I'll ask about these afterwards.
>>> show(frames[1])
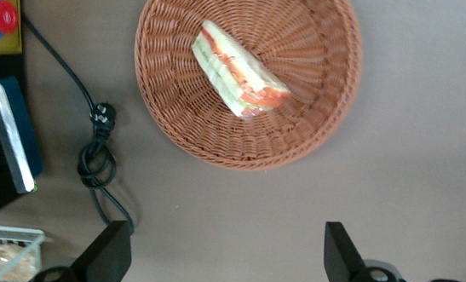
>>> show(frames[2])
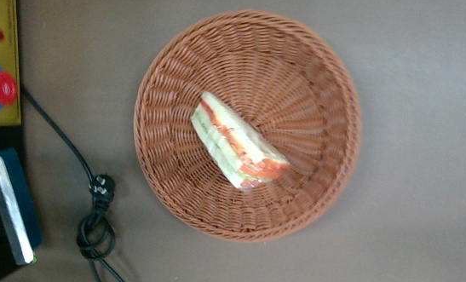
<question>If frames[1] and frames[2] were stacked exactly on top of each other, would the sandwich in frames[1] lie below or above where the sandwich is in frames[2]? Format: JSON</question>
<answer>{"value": "above"}</answer>
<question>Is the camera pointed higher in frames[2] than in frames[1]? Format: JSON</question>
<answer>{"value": "yes"}</answer>
